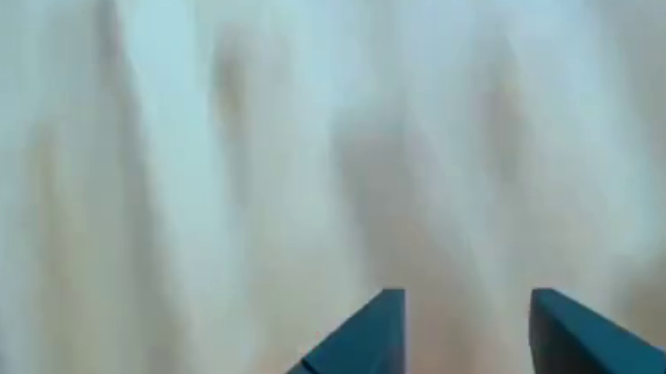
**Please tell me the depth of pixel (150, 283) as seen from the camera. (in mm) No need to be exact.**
286 mm

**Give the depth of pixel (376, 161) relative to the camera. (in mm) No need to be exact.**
271 mm

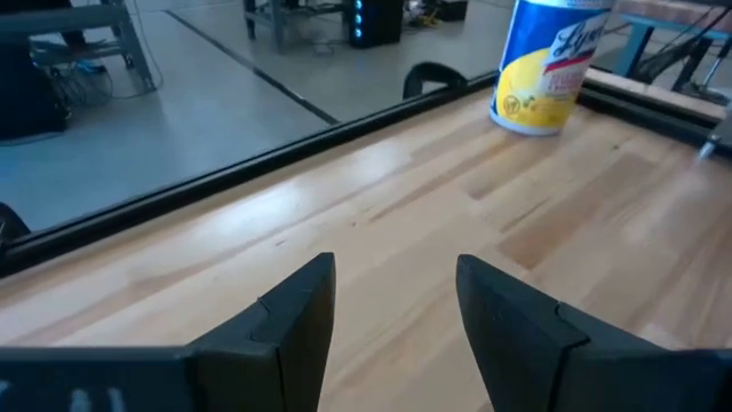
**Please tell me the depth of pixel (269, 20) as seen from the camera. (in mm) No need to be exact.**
3519 mm

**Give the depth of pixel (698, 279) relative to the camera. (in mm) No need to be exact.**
321 mm

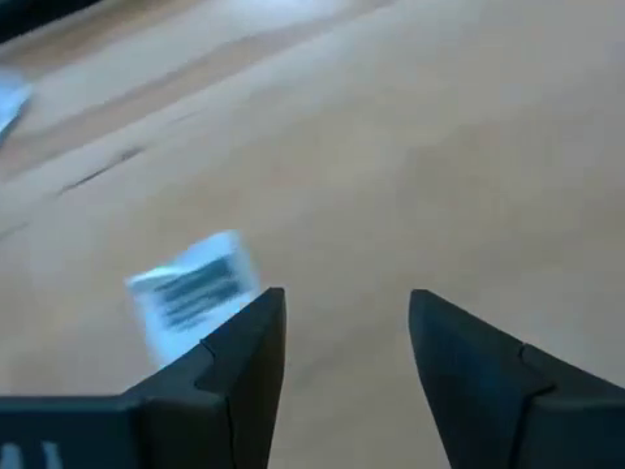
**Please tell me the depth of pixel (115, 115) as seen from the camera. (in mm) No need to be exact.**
220 mm

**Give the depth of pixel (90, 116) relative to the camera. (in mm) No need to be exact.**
221 mm

